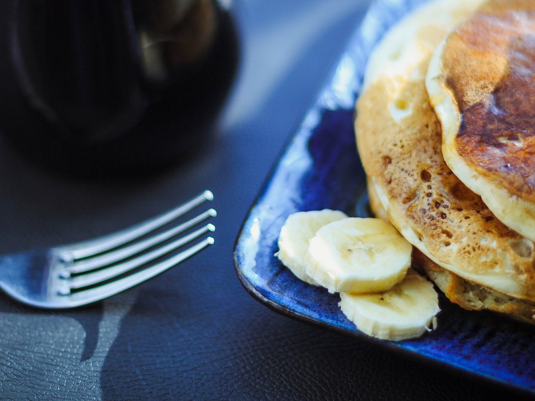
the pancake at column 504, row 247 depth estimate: 30.0 centimetres.
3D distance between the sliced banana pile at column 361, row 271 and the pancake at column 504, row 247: 4.0 centimetres.
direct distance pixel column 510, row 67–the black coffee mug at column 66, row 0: 13.3 centimetres.
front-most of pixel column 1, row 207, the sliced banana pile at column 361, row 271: The sliced banana pile at column 361, row 271.
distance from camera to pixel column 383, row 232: 31.9 centimetres.
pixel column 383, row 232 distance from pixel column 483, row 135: 4.2 centimetres.
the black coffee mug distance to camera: 31.7 centimetres.
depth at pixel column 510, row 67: 32.8 centimetres.
